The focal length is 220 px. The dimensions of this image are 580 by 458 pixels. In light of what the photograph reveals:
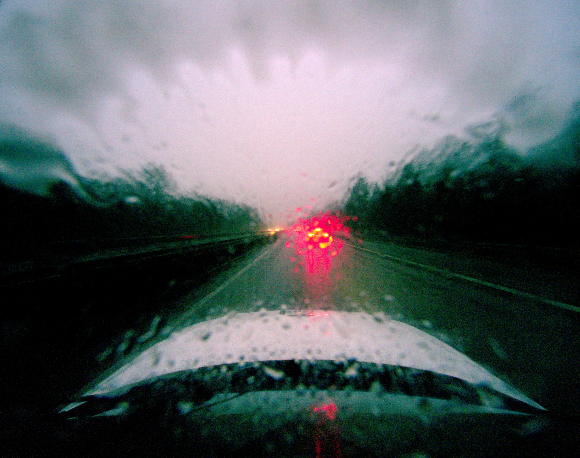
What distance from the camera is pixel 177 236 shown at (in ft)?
25.0

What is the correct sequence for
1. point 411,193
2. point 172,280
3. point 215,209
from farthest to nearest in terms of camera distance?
1. point 411,193
2. point 215,209
3. point 172,280

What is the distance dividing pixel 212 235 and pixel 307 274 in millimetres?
5722

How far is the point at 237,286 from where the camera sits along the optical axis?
616 centimetres

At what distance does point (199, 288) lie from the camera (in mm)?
6460

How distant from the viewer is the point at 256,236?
2374cm

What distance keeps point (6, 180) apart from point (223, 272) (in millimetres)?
27914

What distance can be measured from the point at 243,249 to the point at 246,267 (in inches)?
232

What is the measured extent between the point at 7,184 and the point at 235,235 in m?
23.8

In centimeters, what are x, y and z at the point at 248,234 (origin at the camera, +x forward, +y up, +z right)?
(1974, -65, -413)

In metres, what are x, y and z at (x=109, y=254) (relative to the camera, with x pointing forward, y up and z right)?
(4.99, -0.61, -4.24)

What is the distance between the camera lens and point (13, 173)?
74.0 ft

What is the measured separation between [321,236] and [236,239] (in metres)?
6.87

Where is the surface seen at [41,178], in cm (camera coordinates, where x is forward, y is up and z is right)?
(2394, 539, -2781)

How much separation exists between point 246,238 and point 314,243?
5.80m

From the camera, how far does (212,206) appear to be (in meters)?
11.3

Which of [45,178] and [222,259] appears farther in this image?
[45,178]

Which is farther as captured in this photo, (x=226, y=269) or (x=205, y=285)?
(x=226, y=269)

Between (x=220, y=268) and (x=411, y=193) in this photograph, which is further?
(x=411, y=193)

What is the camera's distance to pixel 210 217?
443 inches

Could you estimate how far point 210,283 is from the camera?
6421 mm

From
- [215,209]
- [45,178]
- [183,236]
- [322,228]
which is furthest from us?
[45,178]

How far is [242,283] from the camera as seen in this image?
6.36 m
